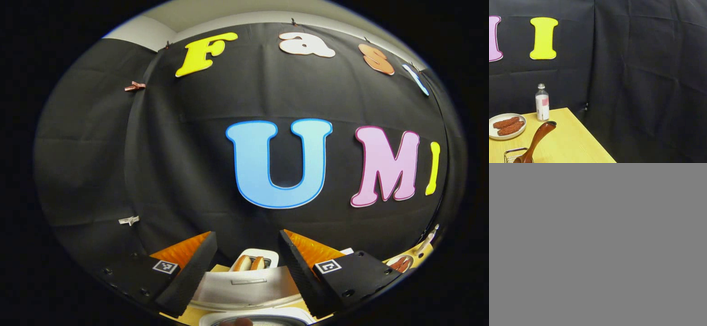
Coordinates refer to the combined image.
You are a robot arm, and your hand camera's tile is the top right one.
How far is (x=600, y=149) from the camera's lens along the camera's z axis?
19.55 inches

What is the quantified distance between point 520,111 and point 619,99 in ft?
1.962

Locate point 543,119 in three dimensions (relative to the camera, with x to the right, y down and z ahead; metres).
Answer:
(-0.247, 0.196, 0.643)

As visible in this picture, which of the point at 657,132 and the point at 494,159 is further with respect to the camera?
the point at 657,132

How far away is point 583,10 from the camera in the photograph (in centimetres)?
93.0

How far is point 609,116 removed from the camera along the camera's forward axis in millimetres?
951

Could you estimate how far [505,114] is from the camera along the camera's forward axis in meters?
0.613

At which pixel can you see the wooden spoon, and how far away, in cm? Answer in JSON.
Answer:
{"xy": [535, 145], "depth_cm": 30.2}

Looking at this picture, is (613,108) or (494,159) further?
(613,108)

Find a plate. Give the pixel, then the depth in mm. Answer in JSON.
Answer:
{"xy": [490, 128], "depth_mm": 512}

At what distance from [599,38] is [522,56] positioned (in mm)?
494

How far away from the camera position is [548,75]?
34.35 inches

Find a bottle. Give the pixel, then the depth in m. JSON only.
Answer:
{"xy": [543, 103], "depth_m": 0.624}

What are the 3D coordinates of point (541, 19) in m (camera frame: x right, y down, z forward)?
(-0.283, -0.430, 0.784)

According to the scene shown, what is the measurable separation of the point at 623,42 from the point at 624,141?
2.174 feet

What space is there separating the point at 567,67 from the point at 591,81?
0.688ft

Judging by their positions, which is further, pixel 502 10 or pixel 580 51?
pixel 580 51

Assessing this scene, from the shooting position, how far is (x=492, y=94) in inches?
27.14

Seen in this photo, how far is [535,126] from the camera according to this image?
600 millimetres

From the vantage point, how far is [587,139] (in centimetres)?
54.4
